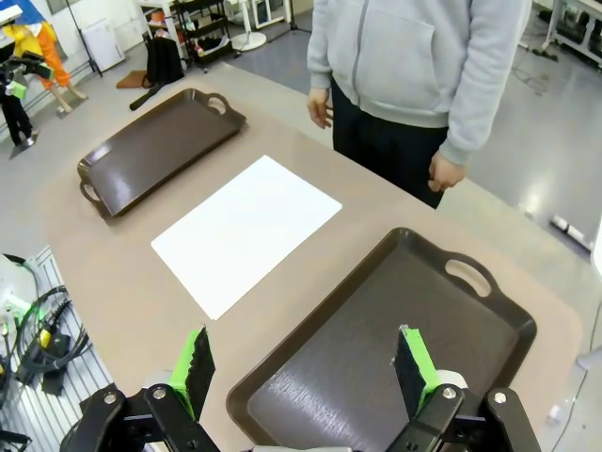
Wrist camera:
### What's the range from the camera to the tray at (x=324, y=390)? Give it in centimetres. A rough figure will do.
42 cm

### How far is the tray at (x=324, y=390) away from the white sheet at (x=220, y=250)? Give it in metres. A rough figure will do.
0.29 m

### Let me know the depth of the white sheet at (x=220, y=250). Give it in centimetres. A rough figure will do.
58 cm

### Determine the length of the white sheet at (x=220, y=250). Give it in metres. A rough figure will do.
0.29 m

